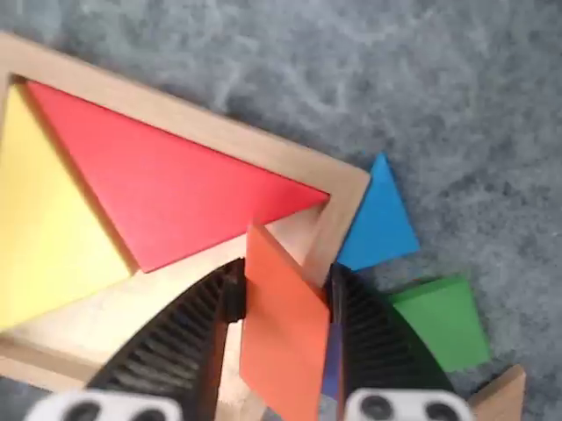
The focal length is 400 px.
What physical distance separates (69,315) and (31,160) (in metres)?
0.062

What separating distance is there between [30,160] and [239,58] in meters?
0.073

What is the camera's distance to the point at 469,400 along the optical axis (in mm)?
159

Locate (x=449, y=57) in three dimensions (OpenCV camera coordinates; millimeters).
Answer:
(52, -45, 122)

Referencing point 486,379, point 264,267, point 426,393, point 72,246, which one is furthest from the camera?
point 486,379

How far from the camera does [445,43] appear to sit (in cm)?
12.1

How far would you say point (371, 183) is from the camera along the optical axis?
127 millimetres

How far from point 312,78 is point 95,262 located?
94 millimetres

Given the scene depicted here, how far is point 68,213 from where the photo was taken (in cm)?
13.1

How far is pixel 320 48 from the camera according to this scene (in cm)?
12.2

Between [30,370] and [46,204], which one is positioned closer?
[46,204]

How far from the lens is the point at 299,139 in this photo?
131mm

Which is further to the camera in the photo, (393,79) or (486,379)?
(486,379)

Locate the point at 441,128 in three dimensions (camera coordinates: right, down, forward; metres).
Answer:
(0.053, -0.025, 0.128)

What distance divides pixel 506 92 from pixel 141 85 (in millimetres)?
112

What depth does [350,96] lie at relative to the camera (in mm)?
126

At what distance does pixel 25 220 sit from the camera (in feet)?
0.435
